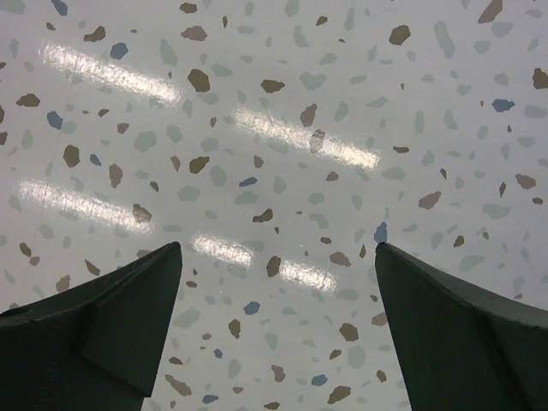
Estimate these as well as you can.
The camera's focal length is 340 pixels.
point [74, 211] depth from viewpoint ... 0.299m
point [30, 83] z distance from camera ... 0.282m
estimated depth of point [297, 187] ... 0.301m
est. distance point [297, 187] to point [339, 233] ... 0.057m
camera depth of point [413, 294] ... 0.110m
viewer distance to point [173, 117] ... 0.289m
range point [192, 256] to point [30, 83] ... 0.201m
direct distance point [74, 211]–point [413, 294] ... 0.298m
